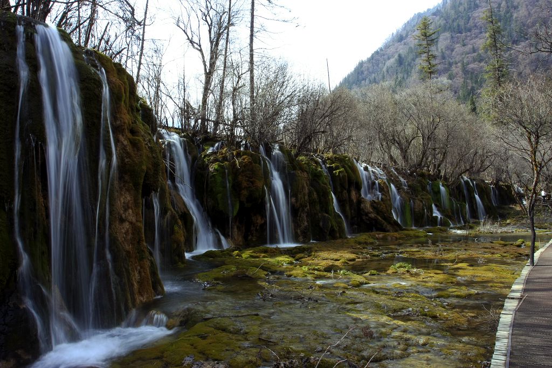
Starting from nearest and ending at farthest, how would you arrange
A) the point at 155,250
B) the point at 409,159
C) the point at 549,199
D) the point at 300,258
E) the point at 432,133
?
the point at 155,250 < the point at 300,258 < the point at 549,199 < the point at 432,133 < the point at 409,159

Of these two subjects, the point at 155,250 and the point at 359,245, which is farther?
the point at 359,245

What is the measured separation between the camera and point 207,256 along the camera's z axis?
1198 cm

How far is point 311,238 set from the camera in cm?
1844

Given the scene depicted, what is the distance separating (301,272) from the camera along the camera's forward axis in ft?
31.9

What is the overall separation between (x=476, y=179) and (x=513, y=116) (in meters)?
31.8

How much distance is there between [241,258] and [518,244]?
1073 cm

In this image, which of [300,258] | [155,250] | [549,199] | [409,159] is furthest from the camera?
[409,159]

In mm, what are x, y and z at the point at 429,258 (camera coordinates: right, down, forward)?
(4756, 2307, 12562)

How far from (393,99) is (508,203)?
1990 centimetres

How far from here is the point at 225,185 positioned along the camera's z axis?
15.0 metres

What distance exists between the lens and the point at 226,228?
48.9 feet

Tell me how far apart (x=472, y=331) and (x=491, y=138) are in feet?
86.6

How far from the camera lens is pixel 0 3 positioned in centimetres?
752

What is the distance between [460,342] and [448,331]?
510mm

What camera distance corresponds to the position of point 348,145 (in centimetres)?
3353

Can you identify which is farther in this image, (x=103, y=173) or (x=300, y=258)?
(x=300, y=258)

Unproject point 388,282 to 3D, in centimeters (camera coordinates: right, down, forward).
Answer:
(246, 216, 888)

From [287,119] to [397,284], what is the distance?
48.6ft

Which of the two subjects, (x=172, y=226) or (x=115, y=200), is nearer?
(x=115, y=200)

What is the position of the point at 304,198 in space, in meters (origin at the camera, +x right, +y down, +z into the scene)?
(1.27, 0.65, 18.22)

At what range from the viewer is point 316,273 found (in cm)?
978

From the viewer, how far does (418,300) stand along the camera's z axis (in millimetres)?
7281
